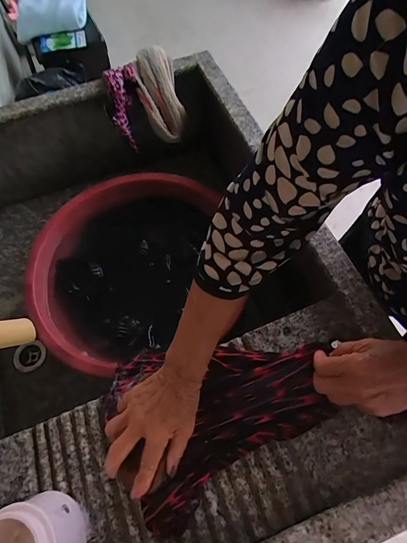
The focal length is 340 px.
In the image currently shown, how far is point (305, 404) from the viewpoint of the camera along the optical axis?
0.397 metres

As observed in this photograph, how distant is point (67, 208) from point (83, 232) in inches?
2.26

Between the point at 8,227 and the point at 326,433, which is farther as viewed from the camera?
the point at 8,227

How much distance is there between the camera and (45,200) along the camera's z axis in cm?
78.0

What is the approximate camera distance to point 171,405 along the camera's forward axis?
0.370 metres

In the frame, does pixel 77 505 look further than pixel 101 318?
No

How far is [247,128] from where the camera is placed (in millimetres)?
574

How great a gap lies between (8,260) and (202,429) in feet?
1.820

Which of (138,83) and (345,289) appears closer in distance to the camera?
(345,289)

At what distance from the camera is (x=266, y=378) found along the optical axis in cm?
41.9

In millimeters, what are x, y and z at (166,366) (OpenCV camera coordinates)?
(-43, 108, 390)

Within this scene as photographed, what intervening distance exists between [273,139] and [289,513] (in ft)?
1.274

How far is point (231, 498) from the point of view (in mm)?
391

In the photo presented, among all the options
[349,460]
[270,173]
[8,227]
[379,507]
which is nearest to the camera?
[270,173]

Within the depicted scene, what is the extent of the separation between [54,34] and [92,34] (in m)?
0.152

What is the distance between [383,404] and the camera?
13.65 inches

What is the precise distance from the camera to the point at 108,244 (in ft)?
2.008

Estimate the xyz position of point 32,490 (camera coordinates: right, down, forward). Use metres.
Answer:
(-0.218, 0.280, 0.433)

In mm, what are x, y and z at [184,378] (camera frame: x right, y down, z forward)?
(-21, 120, 383)

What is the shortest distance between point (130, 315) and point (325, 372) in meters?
0.321

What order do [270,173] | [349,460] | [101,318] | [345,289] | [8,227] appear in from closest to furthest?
[270,173], [349,460], [345,289], [101,318], [8,227]

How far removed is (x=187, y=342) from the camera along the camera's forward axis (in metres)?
0.386

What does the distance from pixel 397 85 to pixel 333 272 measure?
291mm
